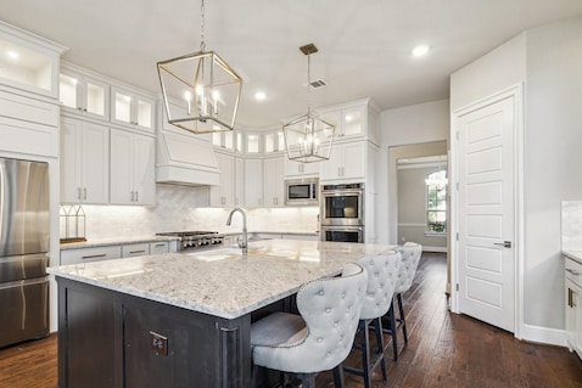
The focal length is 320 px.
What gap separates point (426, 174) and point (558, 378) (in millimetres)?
8852

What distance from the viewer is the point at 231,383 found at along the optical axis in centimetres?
118

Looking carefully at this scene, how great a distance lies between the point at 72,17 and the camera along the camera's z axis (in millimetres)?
2738

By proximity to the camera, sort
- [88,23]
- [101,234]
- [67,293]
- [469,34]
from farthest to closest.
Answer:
[101,234], [469,34], [88,23], [67,293]

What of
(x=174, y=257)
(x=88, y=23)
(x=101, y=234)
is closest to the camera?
(x=174, y=257)

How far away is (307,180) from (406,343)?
323 centimetres

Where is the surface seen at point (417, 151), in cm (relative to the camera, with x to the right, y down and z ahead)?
(222, -74, 596)

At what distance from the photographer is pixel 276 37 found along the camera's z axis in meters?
3.17

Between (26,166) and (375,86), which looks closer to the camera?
(26,166)

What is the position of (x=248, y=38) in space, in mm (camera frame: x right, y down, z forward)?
(-424, -1511, 3182)

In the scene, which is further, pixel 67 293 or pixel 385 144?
pixel 385 144

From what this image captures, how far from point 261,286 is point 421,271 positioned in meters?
6.27

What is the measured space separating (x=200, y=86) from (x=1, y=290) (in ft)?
8.75

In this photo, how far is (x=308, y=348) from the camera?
135 centimetres

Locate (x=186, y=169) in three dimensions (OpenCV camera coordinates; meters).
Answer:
(-1.59, -0.36, 4.76)

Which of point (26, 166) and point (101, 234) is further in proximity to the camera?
point (101, 234)

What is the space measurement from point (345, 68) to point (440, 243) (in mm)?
8259

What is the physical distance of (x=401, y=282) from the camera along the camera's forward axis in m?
2.74

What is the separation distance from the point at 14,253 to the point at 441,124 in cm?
568

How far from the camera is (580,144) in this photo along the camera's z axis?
124 inches

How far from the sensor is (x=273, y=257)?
95.8 inches

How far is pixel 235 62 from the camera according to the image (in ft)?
12.2

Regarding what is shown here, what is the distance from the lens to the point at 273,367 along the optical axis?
1.38m
